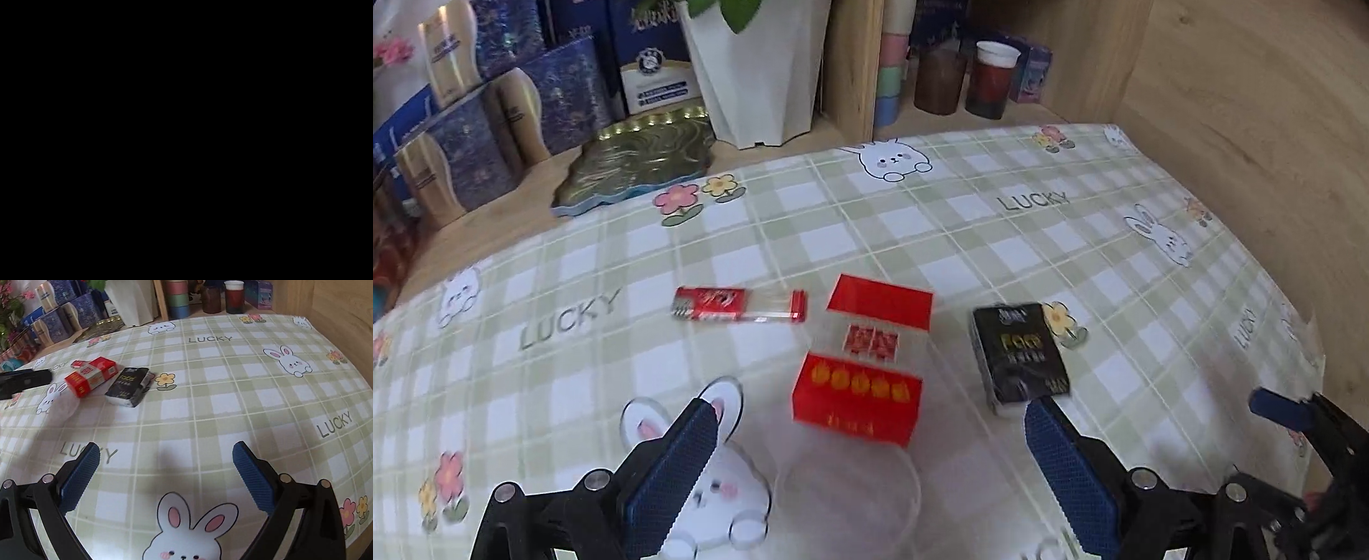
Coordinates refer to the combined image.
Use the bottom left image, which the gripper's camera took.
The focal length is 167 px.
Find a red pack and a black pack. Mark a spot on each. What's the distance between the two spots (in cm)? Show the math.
Red pack: at (89, 378), depth ≈ 25.3 cm
Black pack: at (129, 387), depth ≈ 23.0 cm
Difference in the image plane ≈ 7.6 cm
Depth difference = 25.3 − 23.0 = 2.3 cm
Straight-line distance = √(difference in the image plane² + depth difference²) = √(7.6² + 2.3²) = 7.9 cm
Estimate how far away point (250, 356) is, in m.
0.261
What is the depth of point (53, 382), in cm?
33.3
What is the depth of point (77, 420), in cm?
23.0
